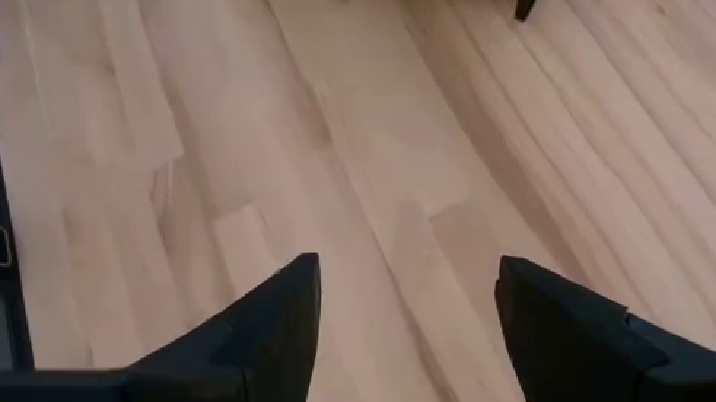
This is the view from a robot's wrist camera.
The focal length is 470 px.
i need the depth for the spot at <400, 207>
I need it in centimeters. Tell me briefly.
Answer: Maybe 40.9 cm.
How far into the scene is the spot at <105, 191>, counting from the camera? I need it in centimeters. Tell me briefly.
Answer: Maybe 47.5 cm.
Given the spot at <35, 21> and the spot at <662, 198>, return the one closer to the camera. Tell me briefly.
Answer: The nearer one is the spot at <662, 198>.
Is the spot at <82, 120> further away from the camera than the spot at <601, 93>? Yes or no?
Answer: Yes.
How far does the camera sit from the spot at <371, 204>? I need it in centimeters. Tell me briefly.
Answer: It's about 41.5 cm away.
